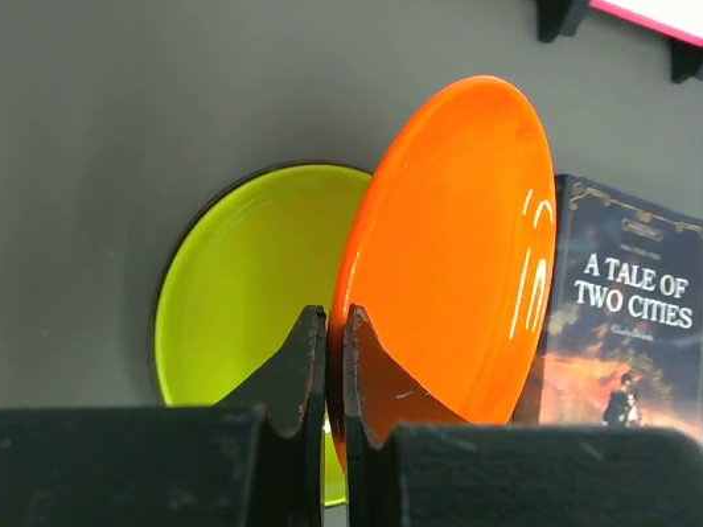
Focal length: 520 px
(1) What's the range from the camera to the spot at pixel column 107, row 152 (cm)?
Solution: Estimated at 21.4 cm.
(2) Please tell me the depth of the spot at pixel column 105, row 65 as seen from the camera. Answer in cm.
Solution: It's roughly 21.5 cm from the lens.
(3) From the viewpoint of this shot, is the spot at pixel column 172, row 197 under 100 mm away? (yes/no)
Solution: No.
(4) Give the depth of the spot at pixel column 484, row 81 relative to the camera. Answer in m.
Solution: Roughly 0.158 m from the viewpoint.
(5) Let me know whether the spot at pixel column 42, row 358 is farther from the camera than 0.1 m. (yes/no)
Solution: Yes.
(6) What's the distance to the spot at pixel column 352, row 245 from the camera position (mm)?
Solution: Roughly 127 mm from the viewpoint.
